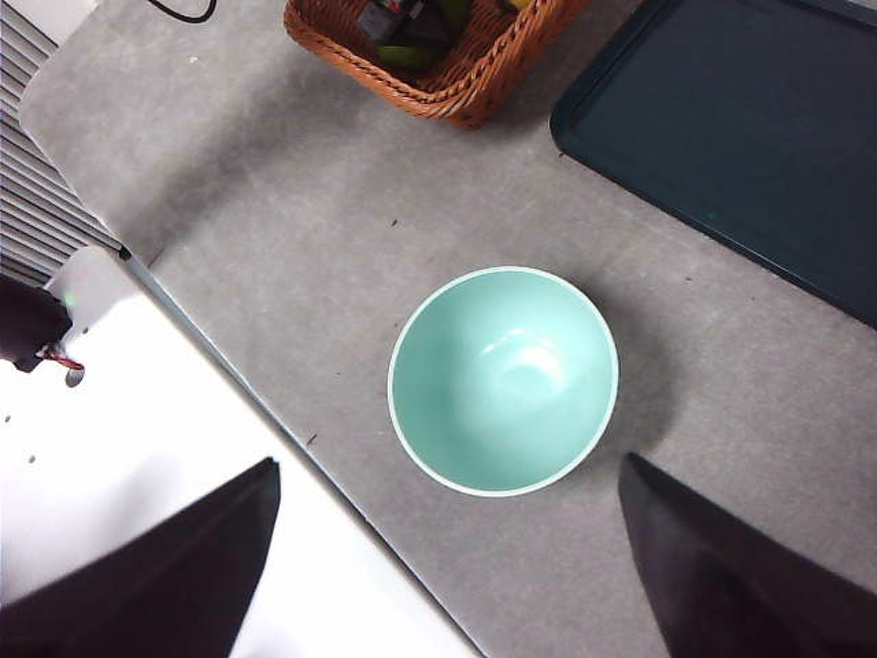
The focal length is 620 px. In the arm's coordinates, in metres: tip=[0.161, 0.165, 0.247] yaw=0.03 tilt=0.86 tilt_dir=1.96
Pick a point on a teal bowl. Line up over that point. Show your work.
Teal bowl: pixel (503, 383)
Spot straight below the gripper: (614, 557)
Error right in the image ~ -0.053 m
Error up in the image ~ 0.096 m
Image right, in the arm's axes = (cos(yaw), sin(yaw)) = (cos(0.03), sin(0.03)) = (1.000, 0.030)
Image up, in the arm's axes = (-sin(yaw), cos(yaw)) = (-0.030, 1.000)
Move = error right * image right + error up * image up = -0.053 * (1.000, 0.030) + 0.096 * (-0.030, 1.000) = (-0.056, 0.094) m
Goal = tip + move = (0.161, 0.165) + (-0.056, 0.094) = (0.105, 0.259) m
Length of the move = sqrt((-0.056)**2 + 0.094**2) = 0.109 m
Lined up before the move (within 0.02 m)? 0.109 >= 0.02, so no
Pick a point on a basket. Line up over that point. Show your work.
Basket: pixel (500, 44)
Spot straight below the gripper: (614, 557)
Error right in the image ~ -0.028 m
Error up in the image ~ 0.285 m
Image right, in the arm's axes = (cos(yaw), sin(yaw)) = (cos(0.03), sin(0.03)) = (1.000, 0.030)
Image up, in the arm's axes = (-sin(yaw), cos(yaw)) = (-0.030, 1.000)
Move = error right * image right + error up * image up = -0.028 * (1.000, 0.030) + 0.285 * (-0.030, 1.000) = (-0.037, 0.284) m
Goal = tip + move = (0.161, 0.165) + (-0.037, 0.284) = (0.124, 0.449) m
Length of the move = sqrt((-0.037)**2 + 0.284**2) = 0.286 m
Lined up before the move (within 0.02 m)? 0.286 >= 0.02, so no
